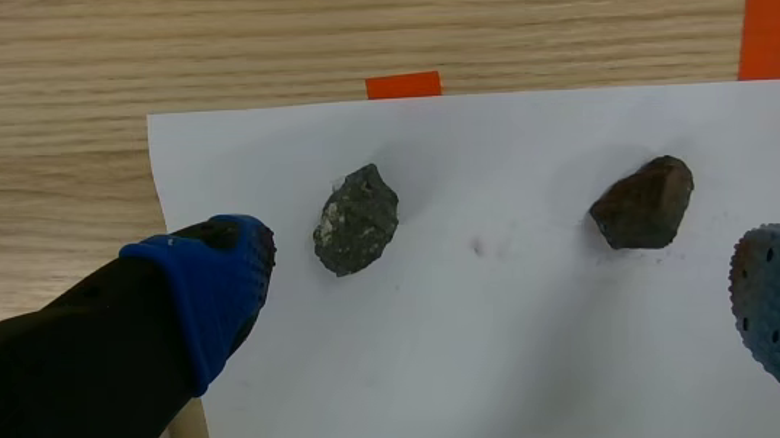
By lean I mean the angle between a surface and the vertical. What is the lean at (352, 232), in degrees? 79°
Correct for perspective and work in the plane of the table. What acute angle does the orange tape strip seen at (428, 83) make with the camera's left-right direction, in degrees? 6°
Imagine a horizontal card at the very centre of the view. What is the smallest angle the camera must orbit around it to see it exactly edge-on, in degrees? 74°
